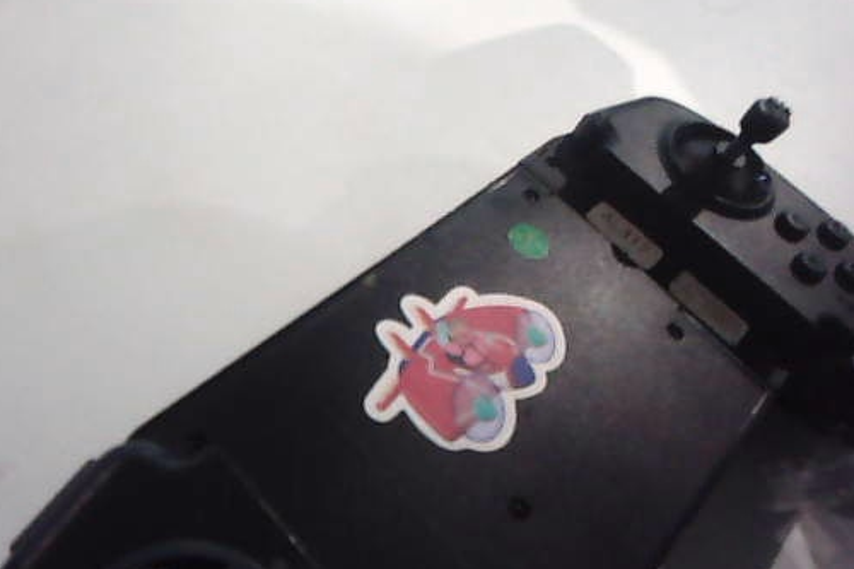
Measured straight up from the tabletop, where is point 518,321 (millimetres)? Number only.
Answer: 29
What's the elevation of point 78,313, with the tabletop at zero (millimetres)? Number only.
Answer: 0
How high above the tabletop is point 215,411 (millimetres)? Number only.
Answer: 29
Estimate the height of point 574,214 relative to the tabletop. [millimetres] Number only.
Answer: 28
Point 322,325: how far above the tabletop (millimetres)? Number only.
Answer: 28
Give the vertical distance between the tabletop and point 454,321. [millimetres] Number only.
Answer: 29
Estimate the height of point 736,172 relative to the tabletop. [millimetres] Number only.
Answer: 43
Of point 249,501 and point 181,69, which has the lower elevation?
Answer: point 181,69
